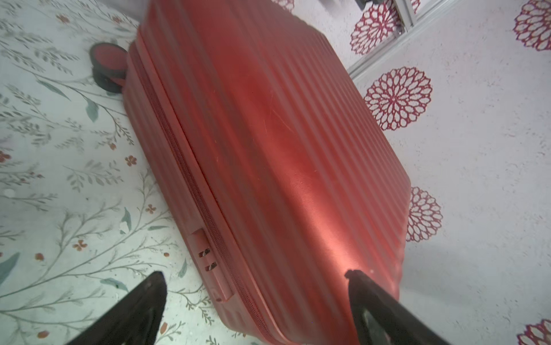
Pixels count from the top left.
How far away from the viewer does the combination lock at (208, 262) sit, in centimeters? Number only.
22.9
what's the side-to-side gap from the fingers to the combination lock at (208, 262)
Measure in centimeters.
6.3 left
